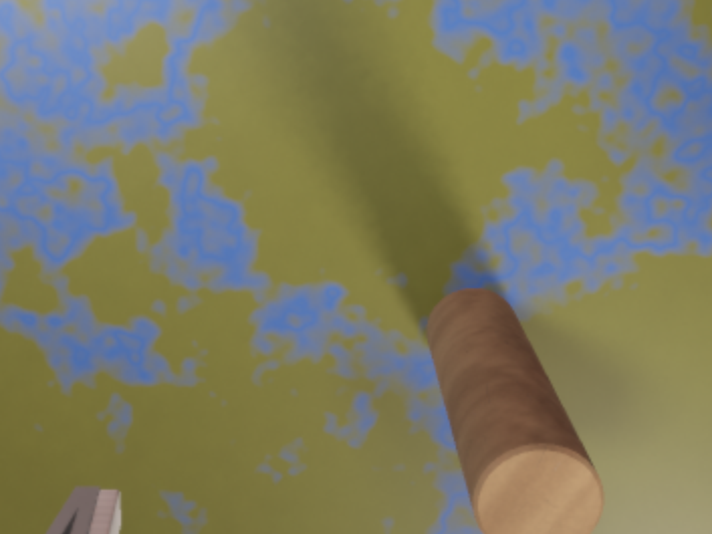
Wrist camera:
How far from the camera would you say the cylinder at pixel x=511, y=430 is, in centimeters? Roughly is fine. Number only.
16
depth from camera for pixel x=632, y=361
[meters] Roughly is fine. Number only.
0.22
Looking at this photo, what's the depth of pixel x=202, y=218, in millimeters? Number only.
207
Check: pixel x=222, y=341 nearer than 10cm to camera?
No
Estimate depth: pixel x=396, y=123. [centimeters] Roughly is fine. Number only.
20
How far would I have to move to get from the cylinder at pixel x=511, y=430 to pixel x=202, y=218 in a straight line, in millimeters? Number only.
85
